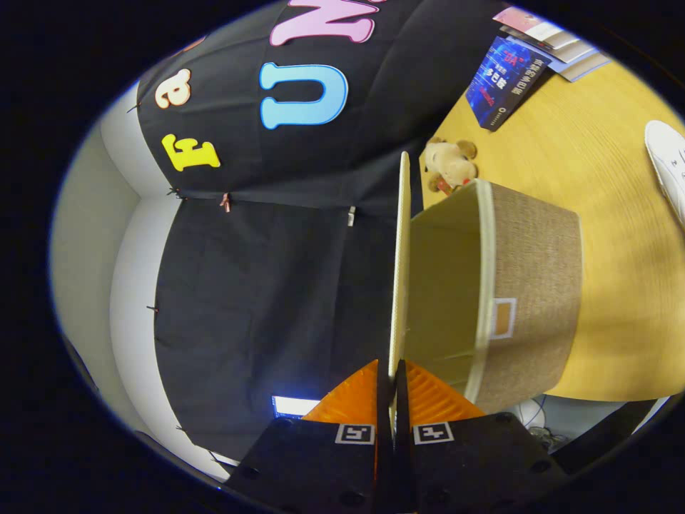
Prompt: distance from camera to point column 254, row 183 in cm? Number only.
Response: 115.8

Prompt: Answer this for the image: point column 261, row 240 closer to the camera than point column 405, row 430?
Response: No.

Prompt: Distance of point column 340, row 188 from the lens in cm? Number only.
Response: 113.6

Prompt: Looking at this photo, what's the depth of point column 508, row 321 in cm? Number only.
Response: 14.6

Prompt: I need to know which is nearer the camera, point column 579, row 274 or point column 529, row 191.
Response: point column 579, row 274

